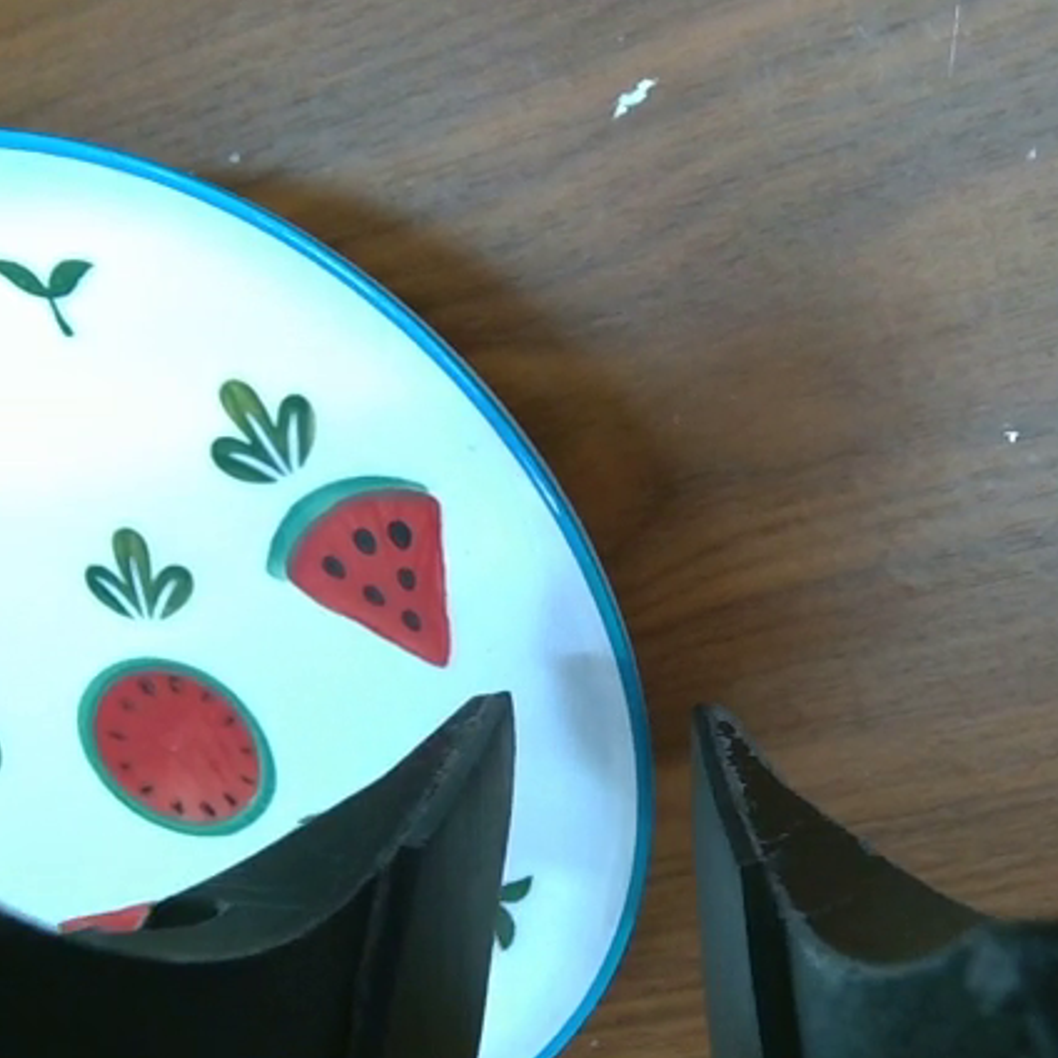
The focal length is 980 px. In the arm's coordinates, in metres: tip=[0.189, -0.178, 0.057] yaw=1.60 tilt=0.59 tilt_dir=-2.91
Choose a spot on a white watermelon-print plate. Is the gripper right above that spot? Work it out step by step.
White watermelon-print plate: at (173, 487)
Going straight down, the gripper lands at: (620, 672)
Error right in the image ~ -0.081 m
Error up in the image ~ 0.030 m
Image right, in the arm's axes = (cos(yaw), sin(yaw)) = (cos(1.60), sin(1.60)) = (-0.029, 1.000)
Image up, in the arm's axes = (-sin(yaw), cos(yaw)) = (-1.000, -0.029)
Move = error right * image right + error up * image up = -0.081 * (-0.029, 1.000) + 0.030 * (-1.000, -0.029) = (-0.028, -0.082) m
Target = tip + move = (0.189, -0.178) + (-0.028, -0.082) = (0.161, -0.260) m
Distance to move = sqrt((-0.028)**2 + (-0.082)**2) = 0.087 m
Lined up (within 0.02 m)? 0.087 >= 0.02, so no
